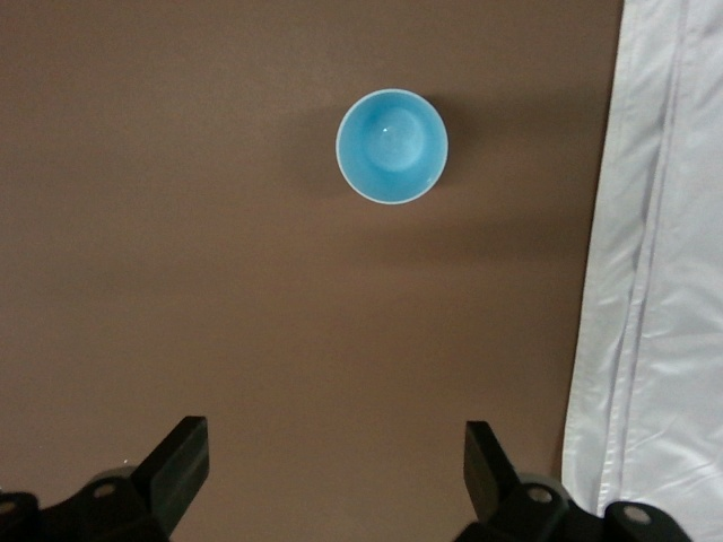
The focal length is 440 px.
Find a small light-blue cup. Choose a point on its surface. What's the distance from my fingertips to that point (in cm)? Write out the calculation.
Where the fingertips would meet: pixel (337, 441), depth ~ 16.4 cm
Small light-blue cup: pixel (392, 134), depth ~ 35.9 cm
Forward = object depth - fingertip depth = 35.9 - 16.4 = 19.5 cm
Right of the fingertips ~ 3.3 cm
Down from the fingertips ~ -17.8 cm
Straight-line distance = sqrt(forward**2 + right**2 + down**2) = sqrt(19.5**2 + 3.3**2 + (-17.8)**2) = 26.6 cm
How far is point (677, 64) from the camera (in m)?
0.33
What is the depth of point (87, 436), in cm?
52.8
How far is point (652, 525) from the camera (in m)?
0.09
